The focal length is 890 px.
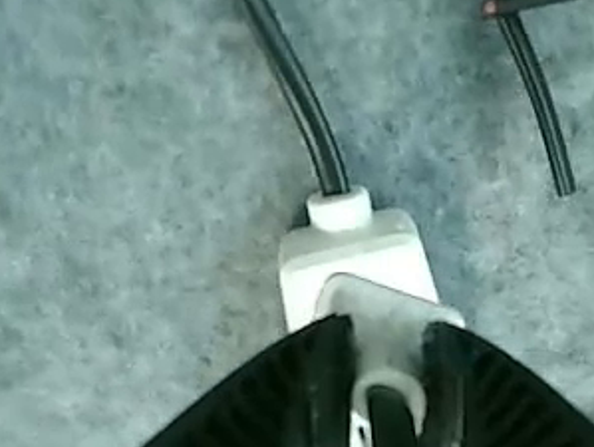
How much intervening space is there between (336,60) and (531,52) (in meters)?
0.037

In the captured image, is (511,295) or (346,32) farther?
(511,295)

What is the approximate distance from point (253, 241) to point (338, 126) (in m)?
0.029

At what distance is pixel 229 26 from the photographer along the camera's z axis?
167mm

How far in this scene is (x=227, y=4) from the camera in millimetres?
166

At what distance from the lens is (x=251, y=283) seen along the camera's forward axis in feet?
0.610

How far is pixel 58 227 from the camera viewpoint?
0.591ft

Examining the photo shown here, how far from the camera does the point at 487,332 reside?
19.3 cm

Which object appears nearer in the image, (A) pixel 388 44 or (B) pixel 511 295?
(A) pixel 388 44

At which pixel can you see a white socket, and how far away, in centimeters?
(354, 263), 16.7 centimeters

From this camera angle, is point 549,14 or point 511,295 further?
point 511,295

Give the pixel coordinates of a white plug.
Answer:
(386,320)

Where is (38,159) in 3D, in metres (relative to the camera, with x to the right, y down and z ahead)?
(-0.047, -0.012, 0.175)

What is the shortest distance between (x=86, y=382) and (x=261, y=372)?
3.34 inches

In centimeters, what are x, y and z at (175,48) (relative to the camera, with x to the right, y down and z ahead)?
(-2.2, -3.2, 16.9)

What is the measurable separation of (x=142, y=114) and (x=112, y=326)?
1.74 inches

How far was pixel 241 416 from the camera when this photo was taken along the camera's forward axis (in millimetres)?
109

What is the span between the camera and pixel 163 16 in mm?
166

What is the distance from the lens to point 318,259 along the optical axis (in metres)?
0.167
